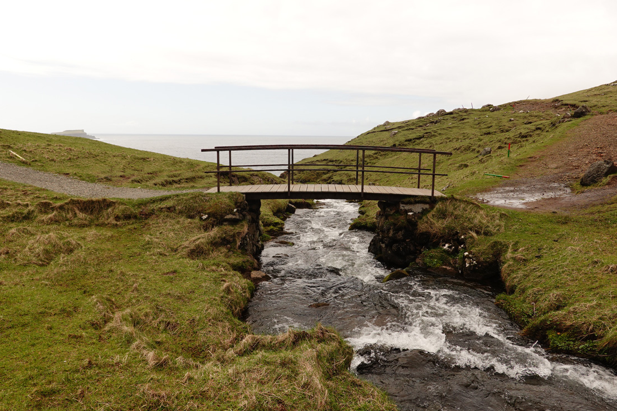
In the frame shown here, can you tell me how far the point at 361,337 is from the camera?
31.0ft

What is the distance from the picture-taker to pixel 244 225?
15.0 m

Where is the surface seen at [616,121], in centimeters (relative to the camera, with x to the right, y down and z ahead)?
(2823, -772, 2846)

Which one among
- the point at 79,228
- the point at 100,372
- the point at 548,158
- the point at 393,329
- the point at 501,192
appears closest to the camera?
the point at 100,372

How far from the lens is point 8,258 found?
977 centimetres

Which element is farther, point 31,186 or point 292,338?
point 31,186

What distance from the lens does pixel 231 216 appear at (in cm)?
1494

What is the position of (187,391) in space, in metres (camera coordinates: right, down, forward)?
(-2.18, 3.37, 5.83)

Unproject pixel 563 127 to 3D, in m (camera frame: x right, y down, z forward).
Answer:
(25.68, -7.82, 31.41)

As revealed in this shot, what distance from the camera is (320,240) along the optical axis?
66.5ft

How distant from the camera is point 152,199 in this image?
15470mm

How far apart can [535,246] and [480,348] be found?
5.67 m

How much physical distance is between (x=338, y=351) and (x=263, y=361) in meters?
1.84

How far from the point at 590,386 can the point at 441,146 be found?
40.3 m

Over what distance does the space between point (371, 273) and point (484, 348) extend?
616 centimetres

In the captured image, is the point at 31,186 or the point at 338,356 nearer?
the point at 338,356

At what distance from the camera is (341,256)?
17080 millimetres

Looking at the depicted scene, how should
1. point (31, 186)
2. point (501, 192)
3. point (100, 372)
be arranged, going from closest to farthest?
point (100, 372) → point (31, 186) → point (501, 192)

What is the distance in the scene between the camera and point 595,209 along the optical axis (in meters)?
14.2

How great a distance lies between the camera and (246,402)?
18.1 feet

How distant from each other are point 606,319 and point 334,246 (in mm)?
12451

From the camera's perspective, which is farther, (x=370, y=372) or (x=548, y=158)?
(x=548, y=158)

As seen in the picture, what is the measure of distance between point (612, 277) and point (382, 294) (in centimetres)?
695
